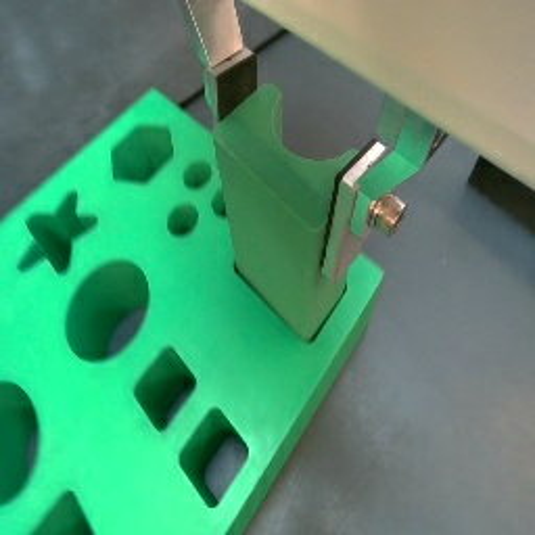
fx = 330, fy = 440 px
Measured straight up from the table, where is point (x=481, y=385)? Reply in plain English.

Its height is 0 millimetres.

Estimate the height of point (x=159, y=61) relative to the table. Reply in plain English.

It's 29 millimetres up.

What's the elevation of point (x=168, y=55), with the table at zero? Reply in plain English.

It's 30 millimetres up.

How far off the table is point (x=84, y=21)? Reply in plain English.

Its height is 68 millimetres.

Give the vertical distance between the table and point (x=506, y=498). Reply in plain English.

It's 0 millimetres up.

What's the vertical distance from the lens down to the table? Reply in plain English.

It's 214 millimetres up.

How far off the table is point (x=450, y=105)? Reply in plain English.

It's 172 millimetres up.

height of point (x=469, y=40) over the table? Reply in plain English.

Its height is 180 millimetres.

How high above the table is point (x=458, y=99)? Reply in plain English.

It's 173 millimetres up.

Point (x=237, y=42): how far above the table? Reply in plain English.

Its height is 142 millimetres.

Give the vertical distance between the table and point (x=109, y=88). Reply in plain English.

Its height is 32 millimetres.

